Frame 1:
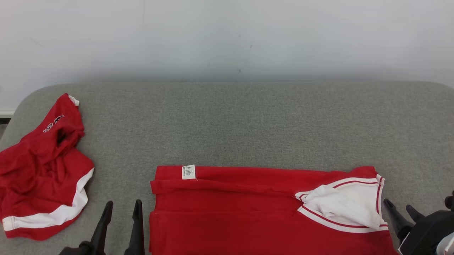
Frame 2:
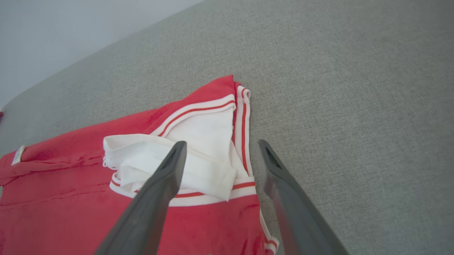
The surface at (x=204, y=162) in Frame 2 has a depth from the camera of 16.0 cm.
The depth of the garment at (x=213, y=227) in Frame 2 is 15.4 cm.
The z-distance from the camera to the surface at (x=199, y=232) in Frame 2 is 15.6 cm.
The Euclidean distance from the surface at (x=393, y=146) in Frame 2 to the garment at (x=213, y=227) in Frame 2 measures 17.0 cm.
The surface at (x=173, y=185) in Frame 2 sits 8.7 cm from the camera.
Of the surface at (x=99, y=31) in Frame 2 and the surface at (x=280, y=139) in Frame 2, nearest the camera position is the surface at (x=280, y=139) in Frame 2.
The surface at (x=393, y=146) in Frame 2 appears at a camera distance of 14.4 cm.
